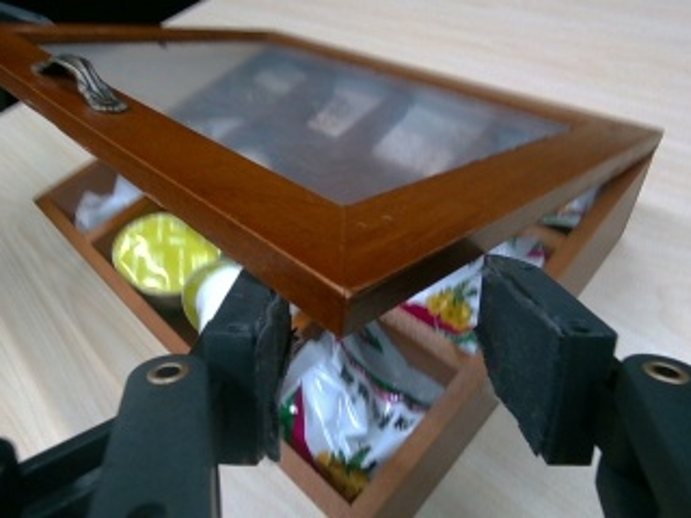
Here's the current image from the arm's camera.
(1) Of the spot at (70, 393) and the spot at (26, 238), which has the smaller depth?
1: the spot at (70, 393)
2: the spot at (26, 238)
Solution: 1
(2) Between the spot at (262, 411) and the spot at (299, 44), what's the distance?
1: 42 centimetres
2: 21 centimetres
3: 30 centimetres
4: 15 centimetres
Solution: 3
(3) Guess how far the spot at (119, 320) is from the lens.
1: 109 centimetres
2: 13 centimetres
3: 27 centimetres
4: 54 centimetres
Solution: 3
